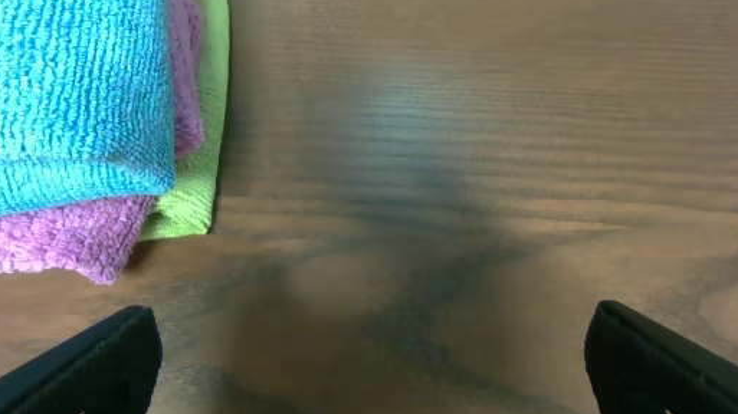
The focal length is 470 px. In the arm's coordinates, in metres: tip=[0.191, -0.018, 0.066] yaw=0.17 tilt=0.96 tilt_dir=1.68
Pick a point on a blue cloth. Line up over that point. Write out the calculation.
Blue cloth: at (36, 85)
Spot straight below the gripper: (340, 362)
Error right in the picture: about -0.075 m
Error up in the picture: about 0.048 m
Picture right, in the arm's axes = (cos(yaw), sin(yaw)) = (cos(0.17), sin(0.17)) = (0.986, 0.169)
Picture up, in the arm's axes = (-sin(yaw), cos(yaw)) = (-0.169, 0.986)
Move = error right * picture right + error up * picture up = -0.075 * (0.986, 0.169) + 0.048 * (-0.169, 0.986) = (-0.082, 0.035) m
New position = tip + move = (0.191, -0.018) + (-0.082, 0.035) = (0.109, 0.017) m
Length of the move = sqrt((-0.082)^2 + 0.035^2) = 0.089 m
Lined up already (within 0.02 m)? 0.089 >= 0.02, so no
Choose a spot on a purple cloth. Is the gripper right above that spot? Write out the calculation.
Purple cloth: at (78, 237)
Spot straight below the gripper: (340, 362)
Error right in the picture: about -0.083 m
Error up in the picture: about 0.030 m
Picture right, in the arm's axes = (cos(yaw), sin(yaw)) = (cos(0.17), sin(0.17)) = (0.986, 0.169)
Picture up, in the arm's axes = (-sin(yaw), cos(yaw)) = (-0.169, 0.986)
Move = error right * picture right + error up * picture up = -0.083 * (0.986, 0.169) + 0.030 * (-0.169, 0.986) = (-0.087, 0.016) m
New position = tip + move = (0.191, -0.018) + (-0.087, 0.016) = (0.104, -0.002) m
Length of the move = sqrt((-0.087)^2 + 0.016^2) = 0.088 m
Lined up (within 0.02 m)? 0.088 >= 0.02, so no
